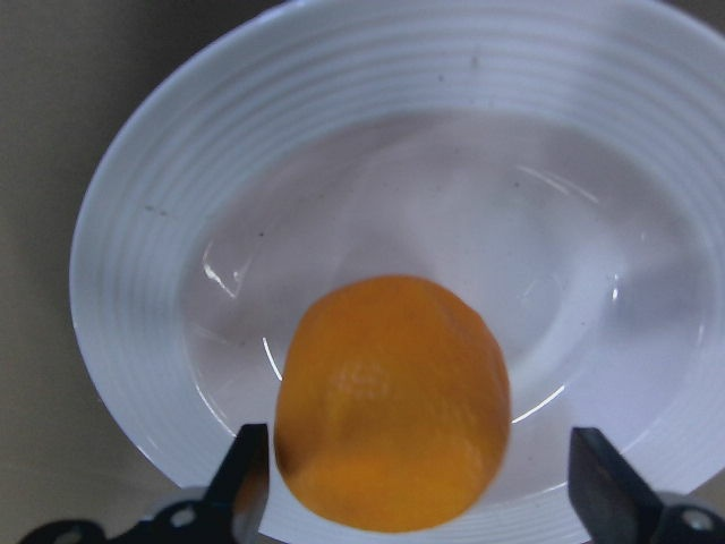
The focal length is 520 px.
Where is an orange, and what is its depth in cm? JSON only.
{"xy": [391, 427], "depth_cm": 13.8}
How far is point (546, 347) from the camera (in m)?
0.199
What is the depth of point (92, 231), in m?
0.149
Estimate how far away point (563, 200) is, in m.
0.156
